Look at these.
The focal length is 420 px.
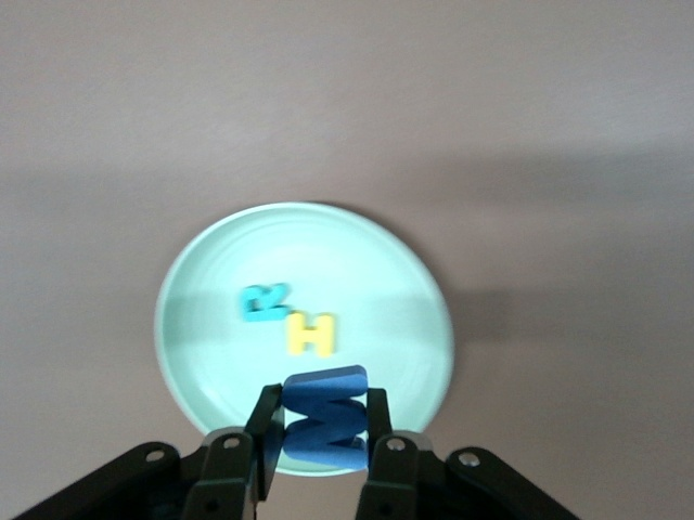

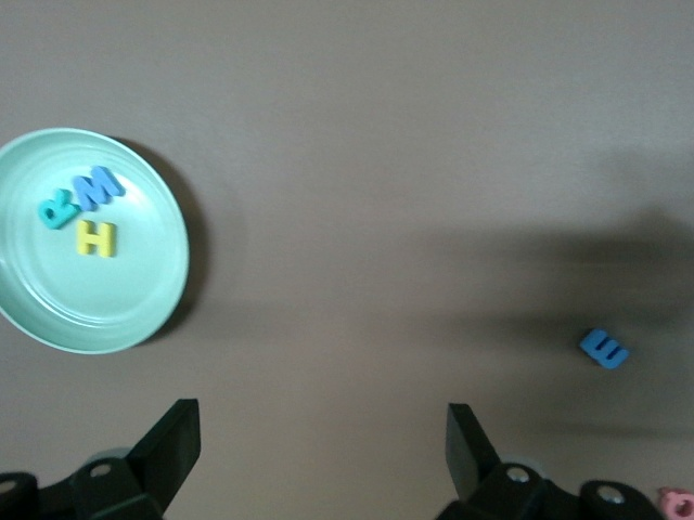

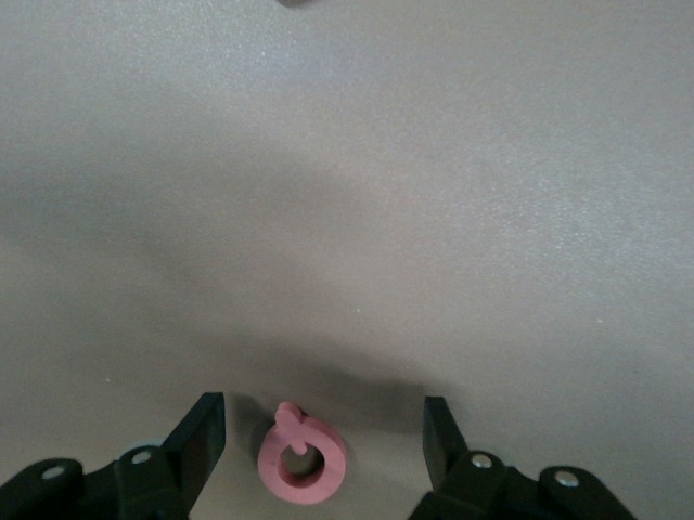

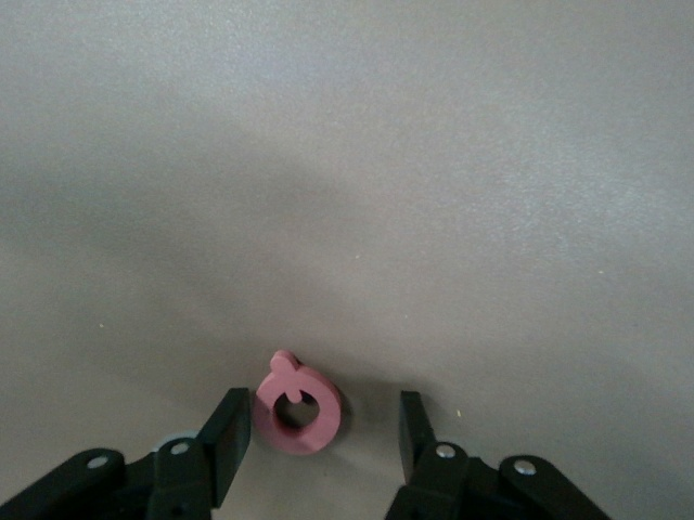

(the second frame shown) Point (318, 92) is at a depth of 0.36 m.
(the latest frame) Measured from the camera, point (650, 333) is 0.15 m away.
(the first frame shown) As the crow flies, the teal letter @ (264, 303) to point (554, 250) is 0.20 m.
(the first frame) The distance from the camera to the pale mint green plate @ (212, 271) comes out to 0.29 m.
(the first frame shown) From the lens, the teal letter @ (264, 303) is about 0.29 m away.
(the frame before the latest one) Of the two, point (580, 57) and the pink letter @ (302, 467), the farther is the pink letter @ (302, 467).
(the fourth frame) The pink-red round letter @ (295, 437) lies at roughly 0.15 m from the camera.
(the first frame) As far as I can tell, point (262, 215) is 0.27 m from the camera.
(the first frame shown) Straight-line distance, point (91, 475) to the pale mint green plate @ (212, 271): 0.19 m.
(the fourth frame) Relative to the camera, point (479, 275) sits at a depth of 0.15 m.
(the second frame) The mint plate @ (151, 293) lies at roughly 0.39 m from the camera.
